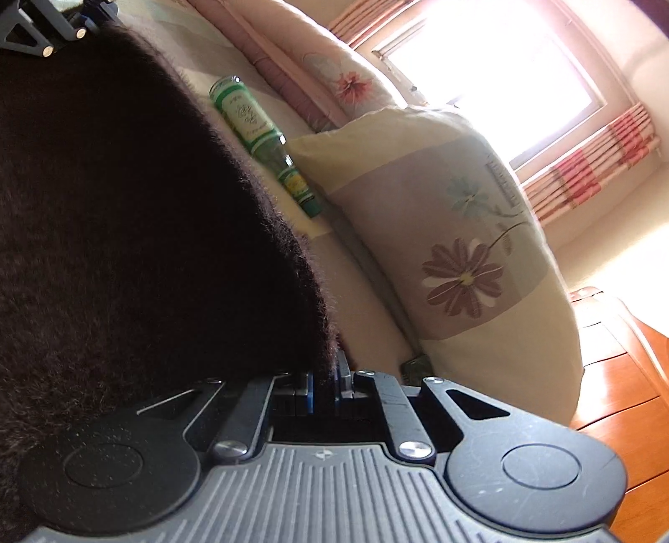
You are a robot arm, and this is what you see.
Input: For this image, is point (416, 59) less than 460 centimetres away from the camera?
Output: yes
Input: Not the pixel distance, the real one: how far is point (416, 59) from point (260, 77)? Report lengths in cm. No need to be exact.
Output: 213 centimetres
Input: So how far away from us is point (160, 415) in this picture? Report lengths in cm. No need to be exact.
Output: 7 centimetres
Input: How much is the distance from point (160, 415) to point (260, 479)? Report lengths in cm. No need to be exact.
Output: 4 centimetres
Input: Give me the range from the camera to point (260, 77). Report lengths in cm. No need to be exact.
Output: 64 centimetres
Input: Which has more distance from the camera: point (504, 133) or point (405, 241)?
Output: point (504, 133)
